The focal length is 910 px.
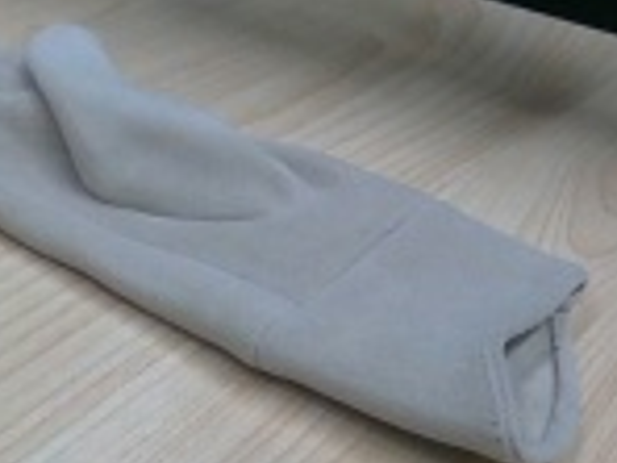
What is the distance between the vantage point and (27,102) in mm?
266

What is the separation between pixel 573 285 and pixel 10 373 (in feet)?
0.451

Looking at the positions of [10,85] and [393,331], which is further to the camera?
[10,85]

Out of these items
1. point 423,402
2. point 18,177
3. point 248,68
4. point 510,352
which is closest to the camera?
point 423,402

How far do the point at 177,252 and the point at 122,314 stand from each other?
3.1cm

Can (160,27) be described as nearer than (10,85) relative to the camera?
No

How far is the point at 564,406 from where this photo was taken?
0.203 m

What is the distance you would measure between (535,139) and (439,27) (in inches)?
4.24

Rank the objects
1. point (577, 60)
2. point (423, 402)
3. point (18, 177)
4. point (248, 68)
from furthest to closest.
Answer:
point (577, 60) > point (248, 68) > point (18, 177) > point (423, 402)

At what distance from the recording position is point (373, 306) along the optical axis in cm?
22.8

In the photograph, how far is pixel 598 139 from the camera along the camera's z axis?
328 mm

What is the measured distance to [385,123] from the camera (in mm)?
321

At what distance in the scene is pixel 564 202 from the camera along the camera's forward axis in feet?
0.945

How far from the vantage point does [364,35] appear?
0.391 metres

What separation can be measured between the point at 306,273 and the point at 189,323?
3.8cm

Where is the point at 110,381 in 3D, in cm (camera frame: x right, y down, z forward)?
(-4.3, 3.2, 19.1)

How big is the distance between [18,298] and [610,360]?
0.465ft

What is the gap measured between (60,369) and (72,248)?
4.5 centimetres

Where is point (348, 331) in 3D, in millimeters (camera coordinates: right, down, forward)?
(9, 24, 218)

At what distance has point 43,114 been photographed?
0.265m

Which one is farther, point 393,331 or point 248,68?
point 248,68

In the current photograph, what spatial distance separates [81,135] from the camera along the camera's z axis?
24.8 cm

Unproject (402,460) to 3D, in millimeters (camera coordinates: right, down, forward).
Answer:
(18, 46, 185)
